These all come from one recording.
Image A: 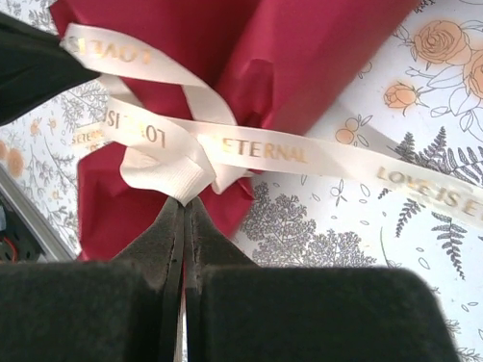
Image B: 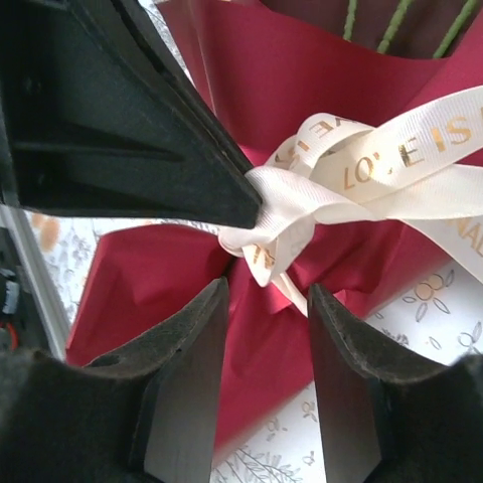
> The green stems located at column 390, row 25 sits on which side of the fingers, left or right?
right
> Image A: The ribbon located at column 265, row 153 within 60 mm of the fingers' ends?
no
